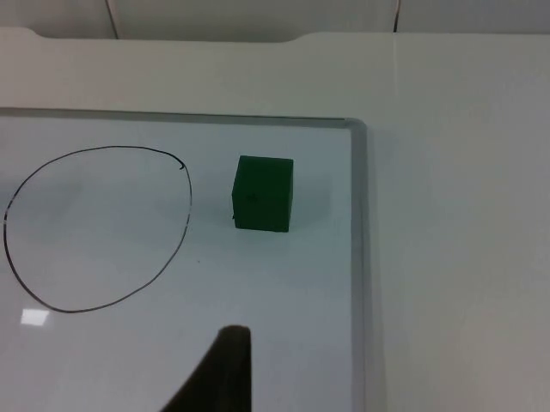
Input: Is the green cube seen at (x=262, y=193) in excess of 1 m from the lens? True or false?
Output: False.
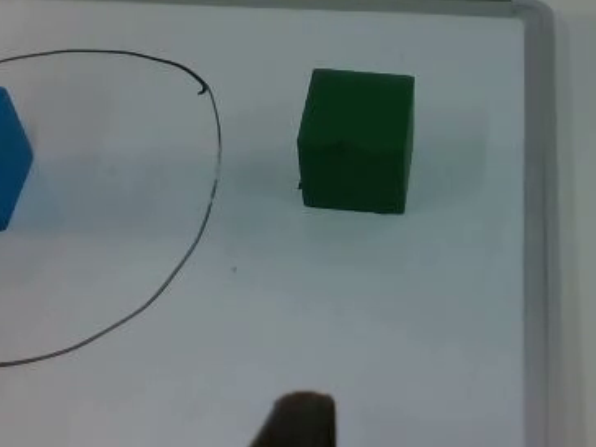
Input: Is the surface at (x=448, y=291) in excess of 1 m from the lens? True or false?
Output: False.
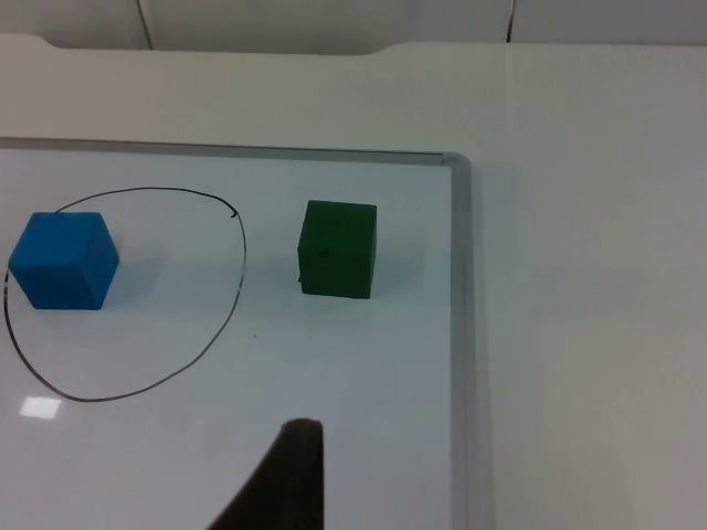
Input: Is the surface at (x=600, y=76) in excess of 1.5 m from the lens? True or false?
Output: False.
